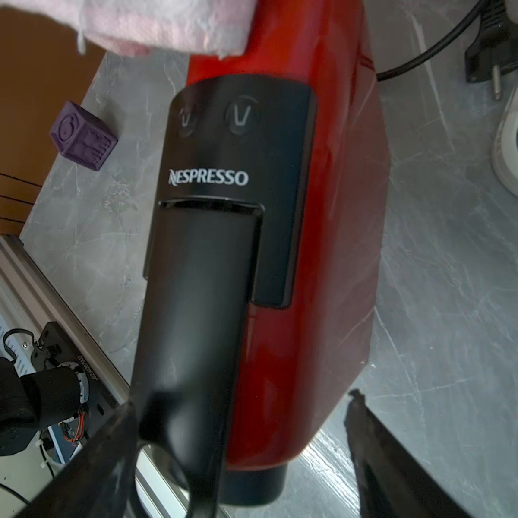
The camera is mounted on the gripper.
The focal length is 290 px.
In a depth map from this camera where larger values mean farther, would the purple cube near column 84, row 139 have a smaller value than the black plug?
no
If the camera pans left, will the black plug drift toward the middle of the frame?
no
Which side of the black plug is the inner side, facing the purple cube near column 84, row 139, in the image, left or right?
left
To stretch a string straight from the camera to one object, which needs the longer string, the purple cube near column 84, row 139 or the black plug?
the purple cube
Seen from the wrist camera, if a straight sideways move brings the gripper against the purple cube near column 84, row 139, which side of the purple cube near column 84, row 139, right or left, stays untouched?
left
